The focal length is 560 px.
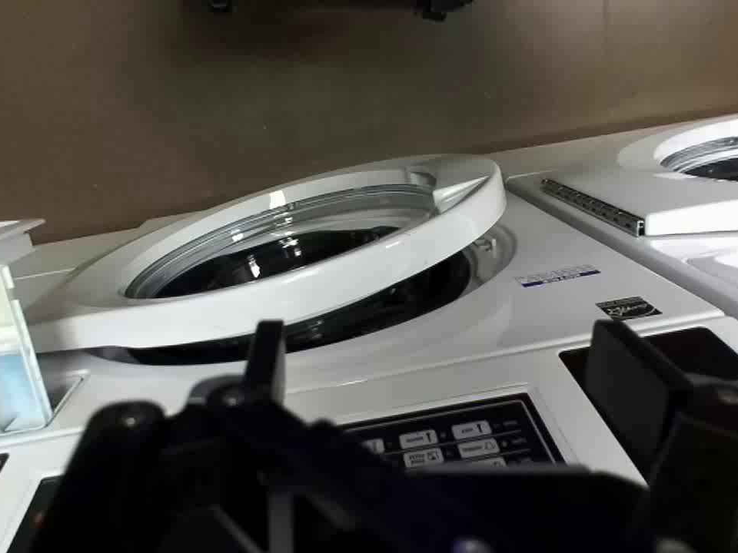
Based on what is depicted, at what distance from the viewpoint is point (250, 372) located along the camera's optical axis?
0.13 m

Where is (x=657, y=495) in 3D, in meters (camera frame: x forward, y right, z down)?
(0.082, 0.040, 0.031)

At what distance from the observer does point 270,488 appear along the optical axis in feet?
0.32

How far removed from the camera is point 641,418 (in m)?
0.14

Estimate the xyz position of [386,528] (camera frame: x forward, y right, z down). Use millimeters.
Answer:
(74, 2, 33)

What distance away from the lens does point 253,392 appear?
0.384 ft

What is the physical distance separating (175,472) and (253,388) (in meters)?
0.02

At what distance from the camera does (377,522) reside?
0.08 meters

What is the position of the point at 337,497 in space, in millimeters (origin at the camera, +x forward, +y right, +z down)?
(82, -5, 32)

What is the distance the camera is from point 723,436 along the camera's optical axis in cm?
10.0

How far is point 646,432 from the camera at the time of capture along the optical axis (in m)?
0.14

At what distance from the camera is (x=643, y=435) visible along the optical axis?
0.14 m

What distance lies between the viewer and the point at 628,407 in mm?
143
